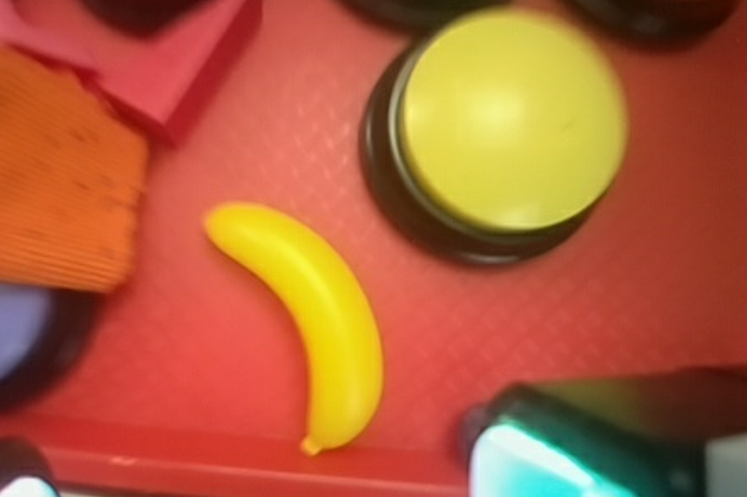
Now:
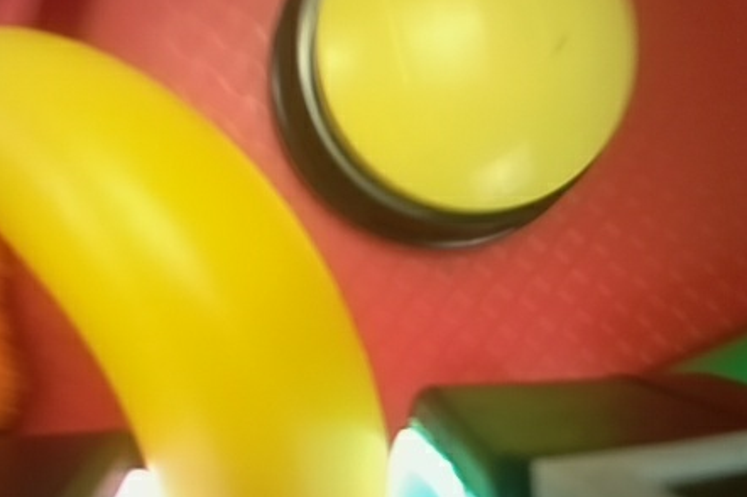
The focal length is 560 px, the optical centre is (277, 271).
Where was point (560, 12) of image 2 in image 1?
[572, 105]
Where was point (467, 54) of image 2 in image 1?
[503, 118]
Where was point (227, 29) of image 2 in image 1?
[342, 77]
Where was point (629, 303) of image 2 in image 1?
[601, 347]
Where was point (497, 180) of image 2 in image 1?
[508, 205]
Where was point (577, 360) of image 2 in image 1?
[550, 381]
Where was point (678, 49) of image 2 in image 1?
[673, 166]
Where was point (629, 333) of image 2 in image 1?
[597, 371]
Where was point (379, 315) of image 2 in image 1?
[403, 303]
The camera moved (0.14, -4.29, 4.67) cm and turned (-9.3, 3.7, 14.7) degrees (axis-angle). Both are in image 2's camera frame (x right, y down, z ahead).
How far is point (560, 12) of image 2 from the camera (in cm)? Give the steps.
Match in image 1: (572, 105)
Lens distortion: too large to triangulate
Depth: about 11.4 cm
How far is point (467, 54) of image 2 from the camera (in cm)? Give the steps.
Match in image 1: (503, 118)
Lens distortion: small
Without the rotation = (503, 118) rotated by (9.3, -3.7, -14.7) degrees = (416, -31)
Shift in y = -31 - 54 = -85 px
Pixels from centre = -31 - 271 = -302 px
Depth = (focal length * move down - pixels from centre * move ahead) / shift = (560 * (-4.29) - (-302) * 4.67) / (-85) = (-2402.4 - (-1410.34)) / (-85) = -992.06 / (-85) = 11.7 cm
